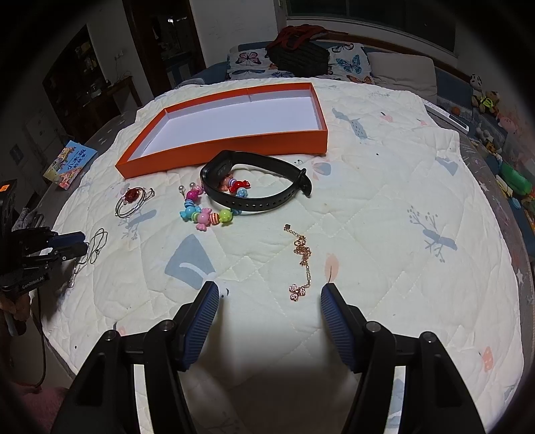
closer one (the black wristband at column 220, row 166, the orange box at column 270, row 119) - the black wristband
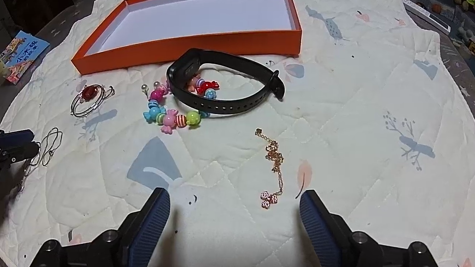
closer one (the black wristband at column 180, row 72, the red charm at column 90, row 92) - the black wristband
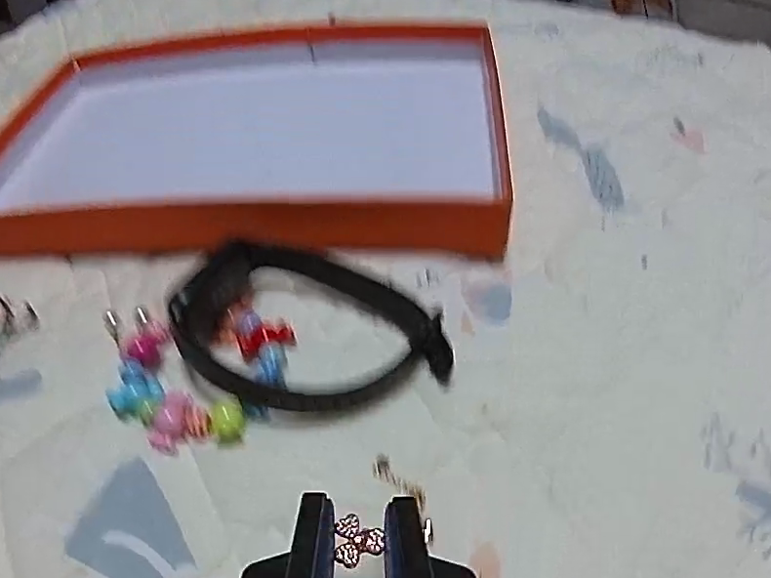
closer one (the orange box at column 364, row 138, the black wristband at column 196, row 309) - the black wristband
